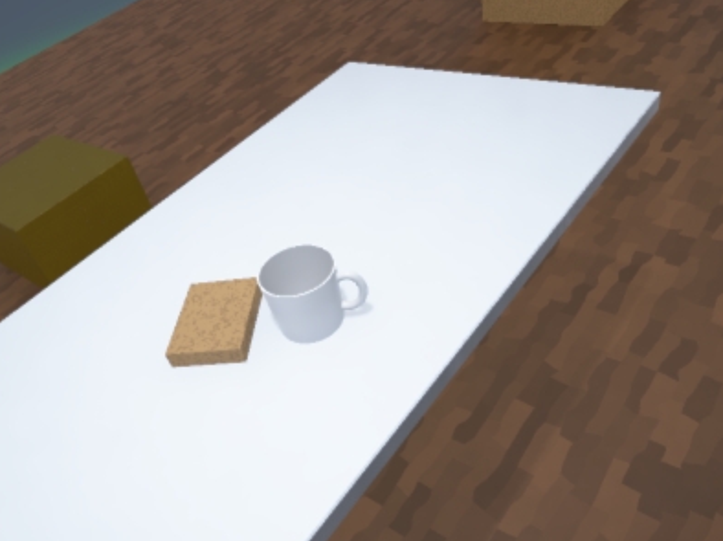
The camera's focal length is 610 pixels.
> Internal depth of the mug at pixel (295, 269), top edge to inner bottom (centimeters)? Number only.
7.2
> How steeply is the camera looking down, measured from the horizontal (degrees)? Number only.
40
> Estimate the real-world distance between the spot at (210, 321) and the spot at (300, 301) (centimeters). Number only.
12.9
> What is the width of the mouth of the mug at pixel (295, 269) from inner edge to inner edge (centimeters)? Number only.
8.1
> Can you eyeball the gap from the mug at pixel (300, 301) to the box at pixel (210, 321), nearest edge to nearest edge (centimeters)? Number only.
2.7
